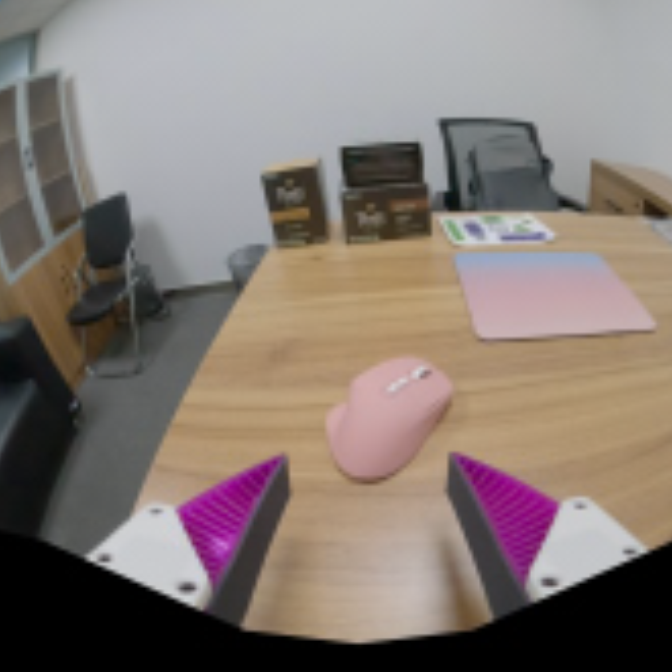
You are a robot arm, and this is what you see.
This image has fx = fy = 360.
Operator: How far from the camera would you say the spot at (425, 250) is in m?
Robot: Approx. 0.552 metres
Operator: Estimate the distance that separates the spot at (507, 600) and the spot at (230, 519). I need it in m.
Robot: Approx. 0.091 metres
Operator: Depth reading at the spot at (156, 71) in m?
Robot: Approx. 1.337 metres
